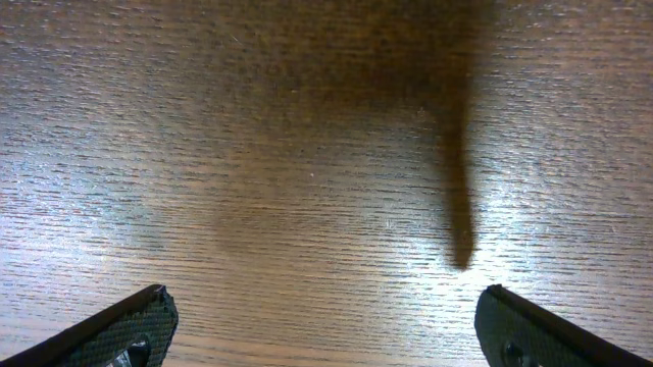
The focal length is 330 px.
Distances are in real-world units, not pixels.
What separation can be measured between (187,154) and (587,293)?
13.0cm

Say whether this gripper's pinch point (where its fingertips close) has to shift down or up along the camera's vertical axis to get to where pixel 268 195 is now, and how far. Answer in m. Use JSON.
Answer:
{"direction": "up", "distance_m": 0.031}

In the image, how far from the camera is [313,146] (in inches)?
3.36

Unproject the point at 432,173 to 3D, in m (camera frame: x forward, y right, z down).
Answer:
(0.087, 0.029, -0.002)

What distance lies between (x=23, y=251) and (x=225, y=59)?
0.329 ft

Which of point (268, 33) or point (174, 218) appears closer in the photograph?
point (268, 33)

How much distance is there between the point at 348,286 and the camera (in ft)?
0.361

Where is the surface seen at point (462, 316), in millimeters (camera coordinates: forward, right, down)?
(114, 48, 47)

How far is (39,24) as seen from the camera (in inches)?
2.93

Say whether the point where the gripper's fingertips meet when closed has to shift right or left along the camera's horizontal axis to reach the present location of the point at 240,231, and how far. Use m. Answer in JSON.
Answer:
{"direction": "left", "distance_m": 0.025}

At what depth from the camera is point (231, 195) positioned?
94 millimetres

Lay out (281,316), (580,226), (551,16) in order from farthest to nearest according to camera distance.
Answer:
(281,316) → (580,226) → (551,16)

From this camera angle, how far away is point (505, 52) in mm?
72

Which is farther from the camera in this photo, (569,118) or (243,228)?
(243,228)

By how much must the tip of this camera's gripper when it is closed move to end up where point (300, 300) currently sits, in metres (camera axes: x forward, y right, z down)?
(0.020, -0.008, 0.006)

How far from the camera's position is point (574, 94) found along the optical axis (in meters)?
0.075

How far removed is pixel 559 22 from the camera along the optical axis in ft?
0.225

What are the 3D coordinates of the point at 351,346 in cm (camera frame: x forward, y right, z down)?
(12.5, 1.1, 6.2)

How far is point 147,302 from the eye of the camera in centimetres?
8.3

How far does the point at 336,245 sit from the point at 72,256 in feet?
0.292

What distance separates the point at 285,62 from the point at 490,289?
0.080 m

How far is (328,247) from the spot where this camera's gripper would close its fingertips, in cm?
1.7

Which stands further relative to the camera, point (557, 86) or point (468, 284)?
point (468, 284)

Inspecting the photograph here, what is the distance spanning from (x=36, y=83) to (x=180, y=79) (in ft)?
0.122

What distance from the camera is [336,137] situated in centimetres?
8.4

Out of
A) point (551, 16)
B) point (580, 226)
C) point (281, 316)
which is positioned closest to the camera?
point (551, 16)
